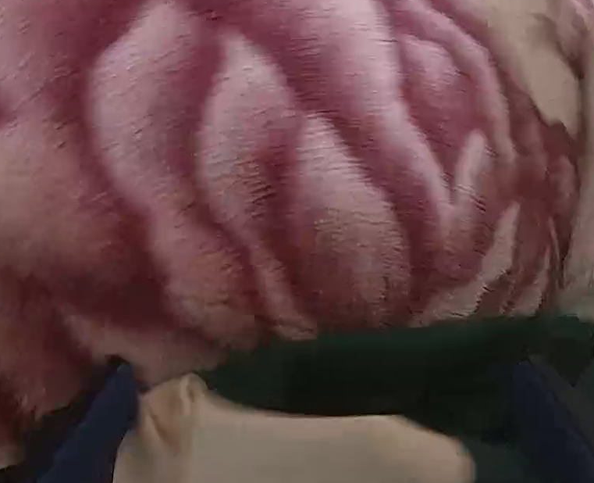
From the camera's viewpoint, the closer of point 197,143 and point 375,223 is point 197,143.
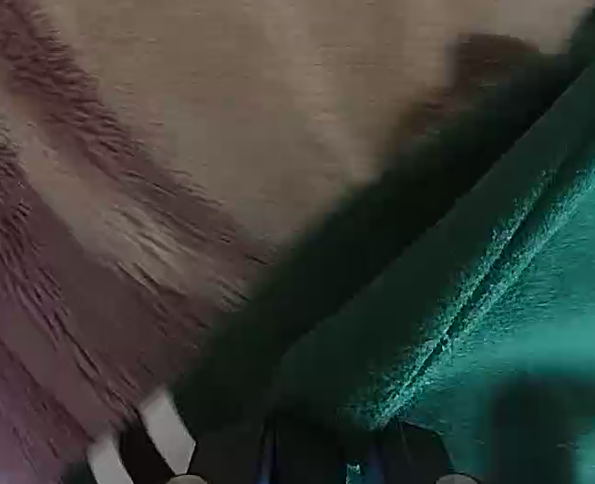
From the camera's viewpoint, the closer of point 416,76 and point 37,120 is point 37,120.
